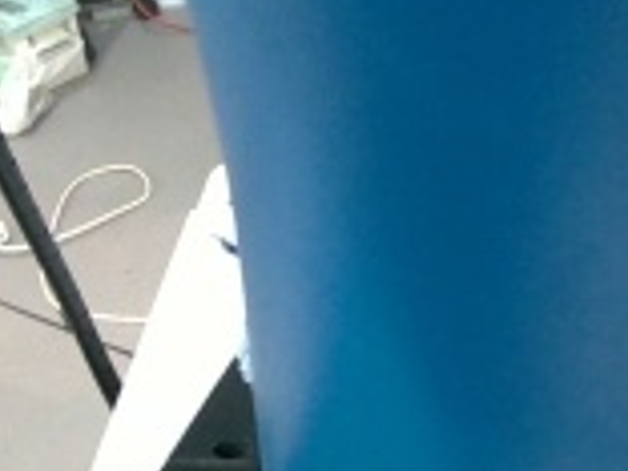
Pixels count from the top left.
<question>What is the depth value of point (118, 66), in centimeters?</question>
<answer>Looks like 234.3 cm.</answer>
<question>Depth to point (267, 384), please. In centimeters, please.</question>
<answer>Estimated at 6.5 cm.</answer>
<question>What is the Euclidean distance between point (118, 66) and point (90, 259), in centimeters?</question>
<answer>That's roughly 80.3 cm.</answer>
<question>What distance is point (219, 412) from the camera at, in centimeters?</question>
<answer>That's 9.5 cm.</answer>
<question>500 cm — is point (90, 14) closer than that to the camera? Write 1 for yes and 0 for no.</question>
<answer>1</answer>
